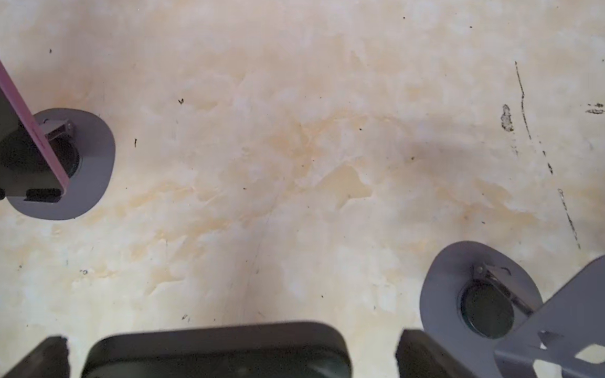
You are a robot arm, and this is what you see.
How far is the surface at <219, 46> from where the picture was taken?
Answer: 28.4 cm
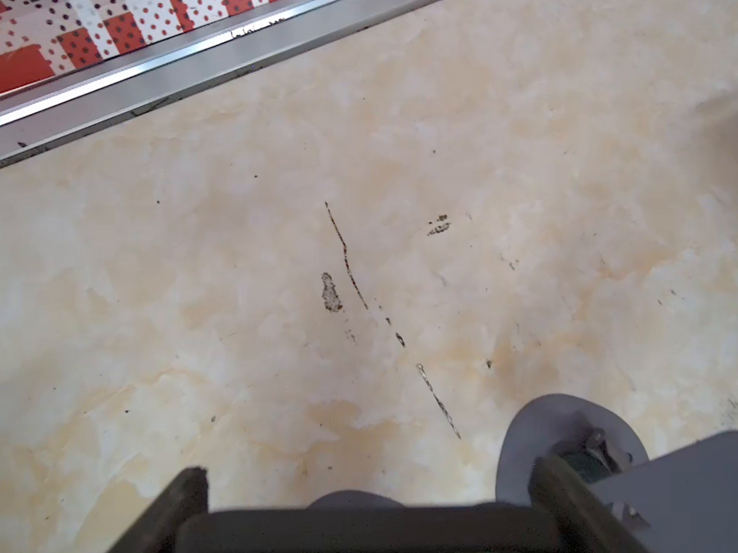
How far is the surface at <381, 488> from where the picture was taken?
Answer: 22.8 cm
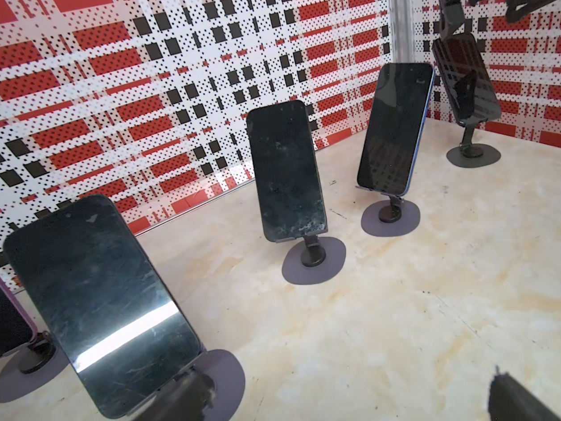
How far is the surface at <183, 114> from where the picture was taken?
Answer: 60.8 cm
